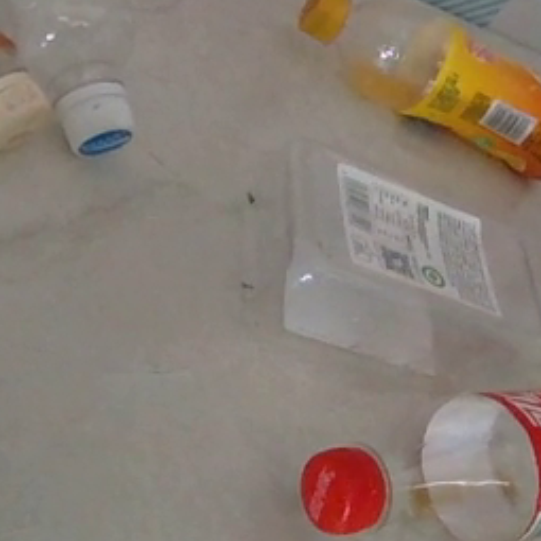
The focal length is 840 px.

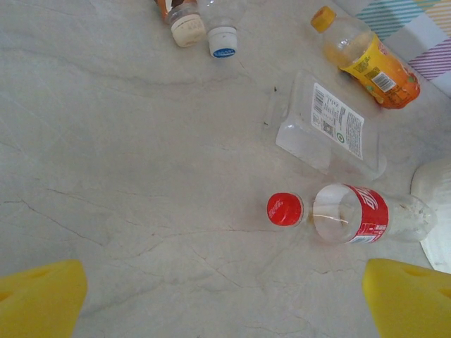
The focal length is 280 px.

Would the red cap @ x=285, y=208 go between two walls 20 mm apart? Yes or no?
No
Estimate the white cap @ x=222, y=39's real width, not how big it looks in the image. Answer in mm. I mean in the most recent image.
30 mm
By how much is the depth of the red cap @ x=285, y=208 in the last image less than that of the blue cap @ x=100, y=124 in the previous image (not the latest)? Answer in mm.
114 mm
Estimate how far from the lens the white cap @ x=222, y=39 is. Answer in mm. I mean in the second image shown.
285 mm
